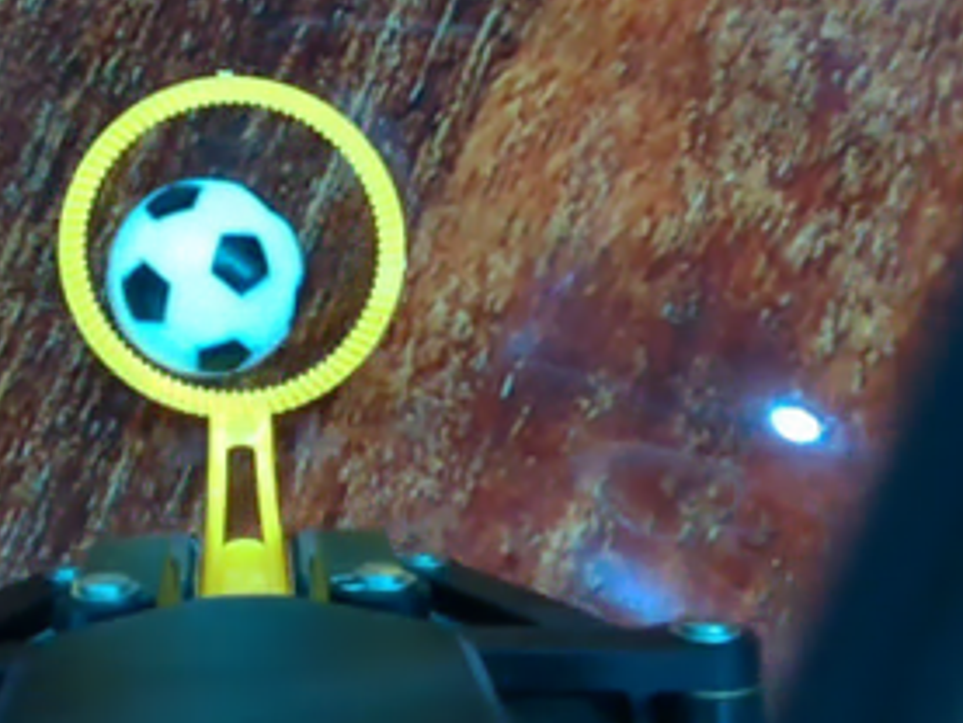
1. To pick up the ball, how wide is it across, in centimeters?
3
